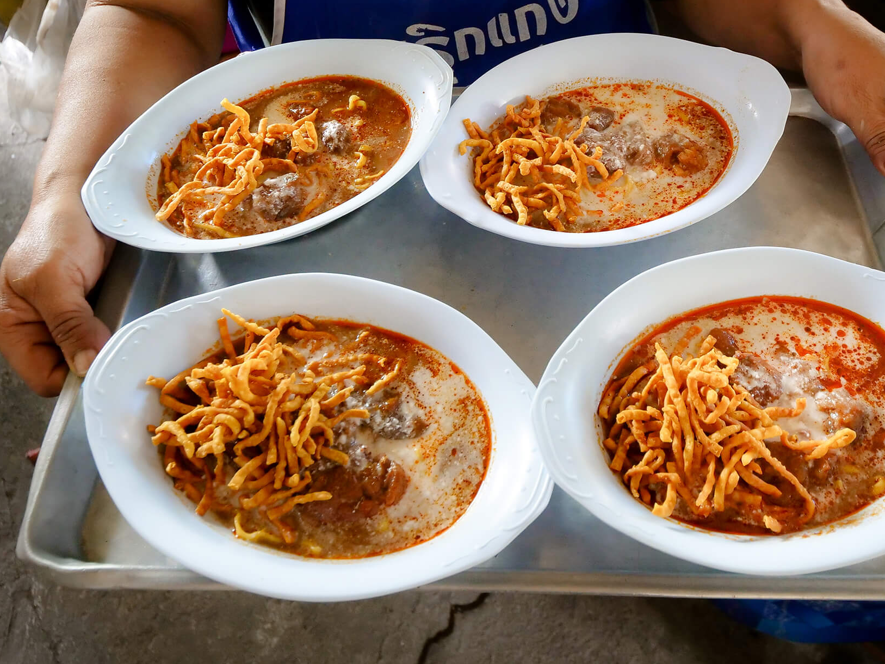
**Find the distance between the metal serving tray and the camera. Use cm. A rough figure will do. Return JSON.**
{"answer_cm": 46}

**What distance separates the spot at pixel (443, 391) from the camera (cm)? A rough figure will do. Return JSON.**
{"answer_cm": 42}

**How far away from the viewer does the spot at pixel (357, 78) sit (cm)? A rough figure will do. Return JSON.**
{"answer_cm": 56}

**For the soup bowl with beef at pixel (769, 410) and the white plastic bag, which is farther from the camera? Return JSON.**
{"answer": "white plastic bag"}

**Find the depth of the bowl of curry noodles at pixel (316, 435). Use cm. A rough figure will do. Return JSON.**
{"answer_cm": 40}

